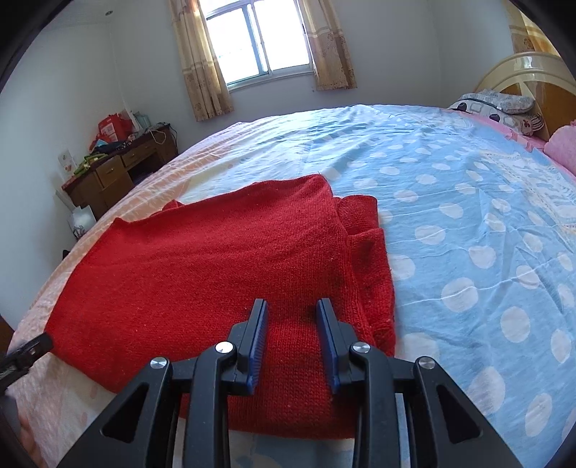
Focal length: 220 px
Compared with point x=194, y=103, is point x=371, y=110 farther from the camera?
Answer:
no
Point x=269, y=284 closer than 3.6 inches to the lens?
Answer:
no
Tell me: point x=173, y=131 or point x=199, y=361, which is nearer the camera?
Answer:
point x=199, y=361
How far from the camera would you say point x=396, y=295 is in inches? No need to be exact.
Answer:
5 inches
